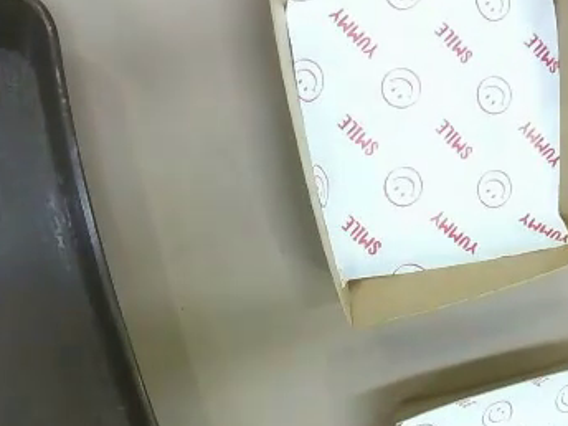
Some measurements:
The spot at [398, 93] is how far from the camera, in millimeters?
roughly 253 millimeters
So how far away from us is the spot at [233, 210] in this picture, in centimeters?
roughly 25.3 centimeters
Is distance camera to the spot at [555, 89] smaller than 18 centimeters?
no
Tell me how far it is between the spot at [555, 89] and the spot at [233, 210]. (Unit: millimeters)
roughly 159 millimeters
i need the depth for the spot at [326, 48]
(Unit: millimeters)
roughly 246 millimeters
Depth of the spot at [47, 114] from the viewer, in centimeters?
roughly 23.7 centimeters
